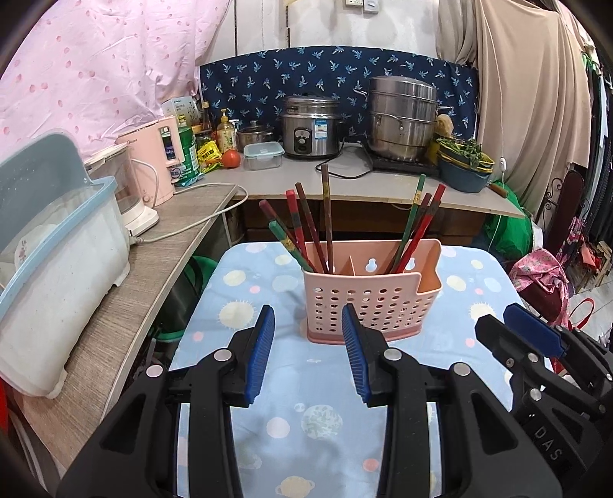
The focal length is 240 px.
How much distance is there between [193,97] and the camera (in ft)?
3.129

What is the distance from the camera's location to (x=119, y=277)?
1.112ft

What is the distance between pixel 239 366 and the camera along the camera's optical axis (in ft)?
0.245

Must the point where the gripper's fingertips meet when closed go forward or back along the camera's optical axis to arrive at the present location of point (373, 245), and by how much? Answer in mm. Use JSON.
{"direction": "forward", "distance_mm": 171}

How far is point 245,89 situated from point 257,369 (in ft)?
4.138

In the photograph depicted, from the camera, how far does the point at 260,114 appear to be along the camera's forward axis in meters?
1.068

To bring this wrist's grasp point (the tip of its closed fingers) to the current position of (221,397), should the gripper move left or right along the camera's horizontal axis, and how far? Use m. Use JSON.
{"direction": "left", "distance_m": 0.027}

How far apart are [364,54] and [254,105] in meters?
0.605

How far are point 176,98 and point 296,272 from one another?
3.290ft

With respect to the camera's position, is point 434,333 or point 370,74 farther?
point 370,74

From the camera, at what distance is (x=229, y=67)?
87.6 centimetres

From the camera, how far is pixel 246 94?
3.234 ft

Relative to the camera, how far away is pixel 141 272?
36.9 cm

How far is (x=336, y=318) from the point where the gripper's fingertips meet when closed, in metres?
0.184

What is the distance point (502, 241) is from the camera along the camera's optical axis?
0.783m

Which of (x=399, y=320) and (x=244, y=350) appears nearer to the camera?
(x=244, y=350)

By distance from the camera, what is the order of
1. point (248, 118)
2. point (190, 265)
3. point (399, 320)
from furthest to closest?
1. point (248, 118)
2. point (190, 265)
3. point (399, 320)

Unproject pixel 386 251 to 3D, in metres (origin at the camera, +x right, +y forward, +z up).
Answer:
(0.106, 0.305, -0.003)

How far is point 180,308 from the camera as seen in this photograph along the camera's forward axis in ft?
1.906

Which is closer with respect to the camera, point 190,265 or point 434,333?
point 434,333

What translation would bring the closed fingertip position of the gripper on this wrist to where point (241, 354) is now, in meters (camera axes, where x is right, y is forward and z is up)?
(-0.025, -0.049, -0.006)

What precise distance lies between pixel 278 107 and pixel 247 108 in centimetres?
16.9

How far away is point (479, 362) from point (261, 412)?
1.105 feet

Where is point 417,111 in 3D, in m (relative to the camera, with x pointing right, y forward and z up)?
(0.390, 0.665, 0.484)

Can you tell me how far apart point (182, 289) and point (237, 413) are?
0.445 m

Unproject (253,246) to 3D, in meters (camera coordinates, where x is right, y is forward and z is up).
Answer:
(-0.124, 0.537, 0.004)

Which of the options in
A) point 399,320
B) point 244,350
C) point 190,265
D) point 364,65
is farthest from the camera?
point 364,65
